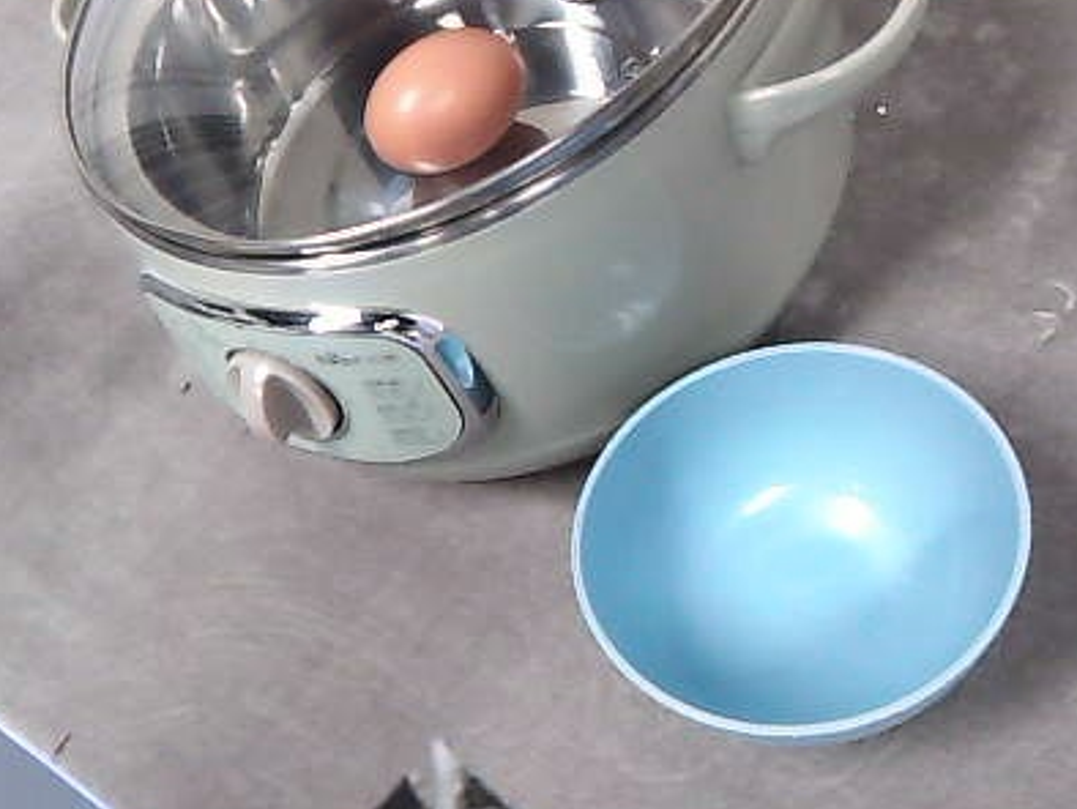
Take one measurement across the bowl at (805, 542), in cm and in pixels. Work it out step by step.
Actual size ≈ 12.2 cm
Opposite edges: (572, 541), (1031, 541)
Size in pixels = 1031 - 572 = 459 px
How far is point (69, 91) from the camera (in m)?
0.404
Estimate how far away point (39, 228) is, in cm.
59.7
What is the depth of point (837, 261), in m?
0.431
